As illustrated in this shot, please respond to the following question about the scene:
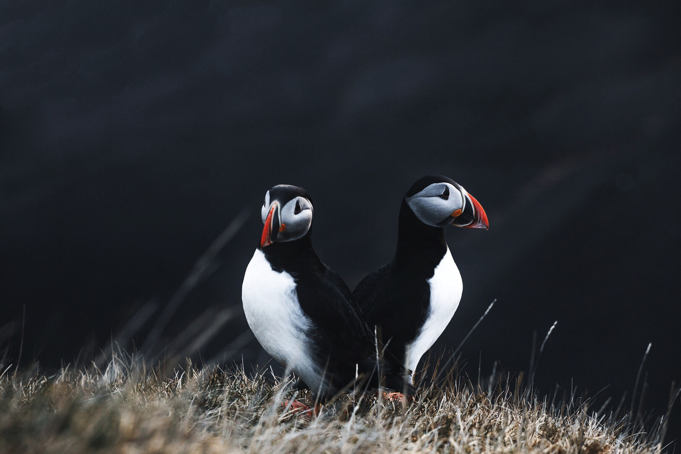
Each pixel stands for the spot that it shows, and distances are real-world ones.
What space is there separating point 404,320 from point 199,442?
11.9 ft

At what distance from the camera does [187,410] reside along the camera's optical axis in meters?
5.68

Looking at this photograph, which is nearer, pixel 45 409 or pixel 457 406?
pixel 45 409

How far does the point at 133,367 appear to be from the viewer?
310 inches

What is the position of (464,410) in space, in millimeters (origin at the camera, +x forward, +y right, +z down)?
(7250, 853, 1261)

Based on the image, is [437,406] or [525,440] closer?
[525,440]

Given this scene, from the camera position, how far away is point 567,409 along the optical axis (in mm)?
7664

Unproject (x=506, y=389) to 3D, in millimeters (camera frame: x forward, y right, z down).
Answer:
(8211, 1295, 1267)

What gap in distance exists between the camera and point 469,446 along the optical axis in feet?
19.4

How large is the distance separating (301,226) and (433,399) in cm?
148

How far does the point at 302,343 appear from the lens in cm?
685

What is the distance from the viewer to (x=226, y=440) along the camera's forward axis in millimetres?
4672

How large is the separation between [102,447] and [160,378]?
6.54 feet

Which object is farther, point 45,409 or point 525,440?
point 525,440

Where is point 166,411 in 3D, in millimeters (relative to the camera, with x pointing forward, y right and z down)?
(5109, -841, 895)

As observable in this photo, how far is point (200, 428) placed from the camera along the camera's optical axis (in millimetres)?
5371

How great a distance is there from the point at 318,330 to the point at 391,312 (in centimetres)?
106

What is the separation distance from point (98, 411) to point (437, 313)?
400 centimetres

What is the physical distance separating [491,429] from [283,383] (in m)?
1.32

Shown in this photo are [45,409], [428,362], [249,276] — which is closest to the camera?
[45,409]

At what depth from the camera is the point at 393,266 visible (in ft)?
26.6

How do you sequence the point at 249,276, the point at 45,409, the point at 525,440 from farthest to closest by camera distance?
the point at 249,276
the point at 525,440
the point at 45,409

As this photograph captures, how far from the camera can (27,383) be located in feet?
21.8
